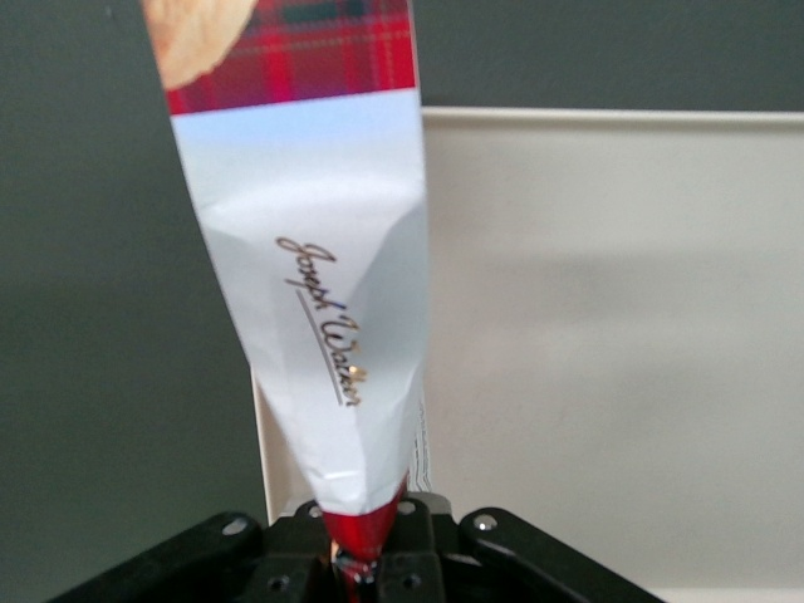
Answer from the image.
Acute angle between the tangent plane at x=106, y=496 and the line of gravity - 90°
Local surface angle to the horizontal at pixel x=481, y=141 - 3°
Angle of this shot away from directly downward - 19°
